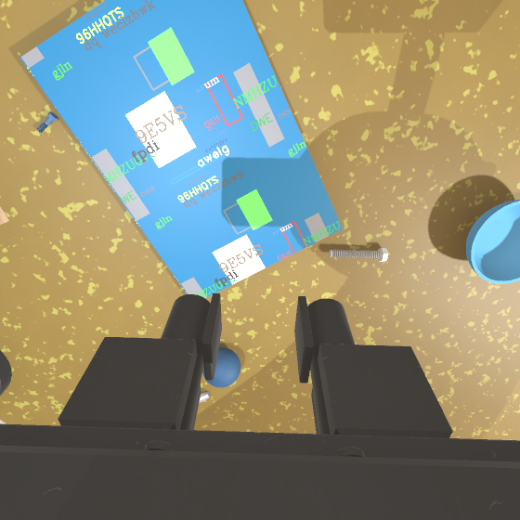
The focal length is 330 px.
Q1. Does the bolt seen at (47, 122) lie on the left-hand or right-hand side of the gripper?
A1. Left

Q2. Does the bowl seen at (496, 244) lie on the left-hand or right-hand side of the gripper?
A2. Right

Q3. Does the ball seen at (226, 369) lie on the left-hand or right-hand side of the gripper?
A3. Left

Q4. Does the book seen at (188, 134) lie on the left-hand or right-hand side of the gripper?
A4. Left

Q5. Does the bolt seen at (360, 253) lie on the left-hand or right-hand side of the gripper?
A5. Right

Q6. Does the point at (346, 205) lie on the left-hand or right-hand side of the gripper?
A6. Right

